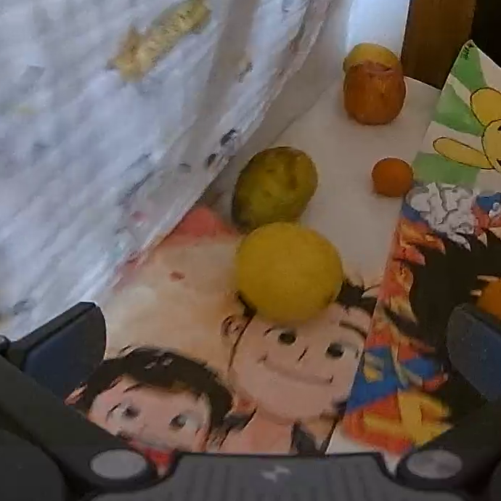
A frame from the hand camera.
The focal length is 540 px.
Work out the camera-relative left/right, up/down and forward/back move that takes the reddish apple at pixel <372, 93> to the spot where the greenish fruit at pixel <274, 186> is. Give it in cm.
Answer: Left 9.4 cm, down 8.7 cm, back 15.8 cm
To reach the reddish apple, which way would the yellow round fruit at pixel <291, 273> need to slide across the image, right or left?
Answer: Right
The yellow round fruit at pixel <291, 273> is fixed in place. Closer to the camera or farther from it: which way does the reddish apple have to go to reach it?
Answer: Closer
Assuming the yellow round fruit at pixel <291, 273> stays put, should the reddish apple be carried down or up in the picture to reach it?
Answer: Down
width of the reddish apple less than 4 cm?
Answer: No
